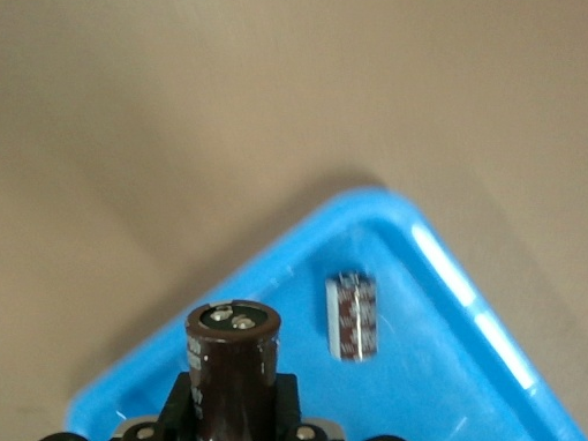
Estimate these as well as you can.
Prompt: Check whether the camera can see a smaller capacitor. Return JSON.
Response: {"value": true}

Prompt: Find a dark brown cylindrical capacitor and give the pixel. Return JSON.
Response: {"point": [233, 350]}

